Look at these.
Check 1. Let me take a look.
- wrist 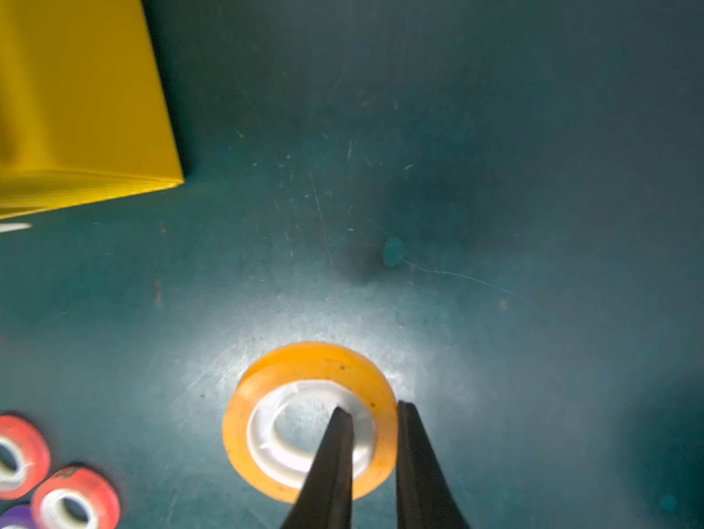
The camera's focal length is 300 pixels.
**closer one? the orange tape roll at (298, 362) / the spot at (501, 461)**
The orange tape roll at (298, 362).

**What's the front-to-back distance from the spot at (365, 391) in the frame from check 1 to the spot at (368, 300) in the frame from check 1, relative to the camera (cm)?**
Around 8.2 centimeters.

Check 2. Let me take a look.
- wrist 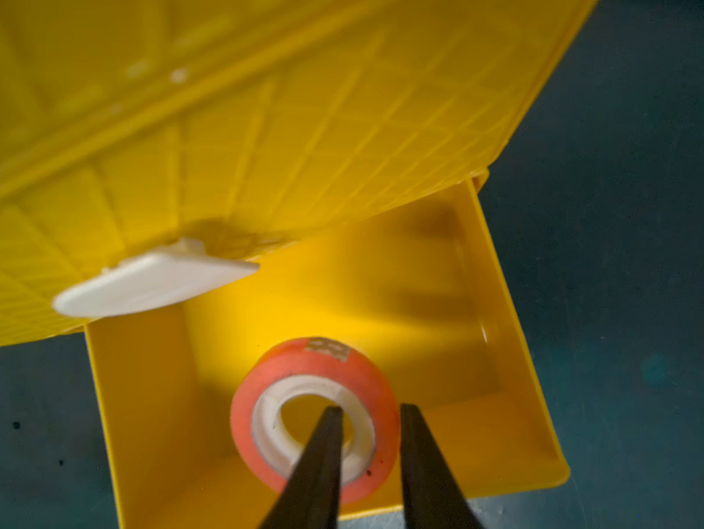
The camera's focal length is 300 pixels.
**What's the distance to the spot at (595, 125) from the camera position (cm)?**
Around 15.9 centimeters.

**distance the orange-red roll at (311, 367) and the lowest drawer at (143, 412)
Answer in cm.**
Around 12.3 centimeters.

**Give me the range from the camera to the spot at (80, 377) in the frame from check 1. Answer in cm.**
Around 19.7 centimeters.

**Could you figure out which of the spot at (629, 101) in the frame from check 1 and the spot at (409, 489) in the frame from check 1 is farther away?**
The spot at (629, 101) in the frame from check 1.

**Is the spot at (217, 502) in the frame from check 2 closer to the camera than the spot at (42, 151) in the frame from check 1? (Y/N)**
N.

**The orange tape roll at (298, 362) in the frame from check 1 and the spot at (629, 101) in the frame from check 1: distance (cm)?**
Around 18.7 centimeters.

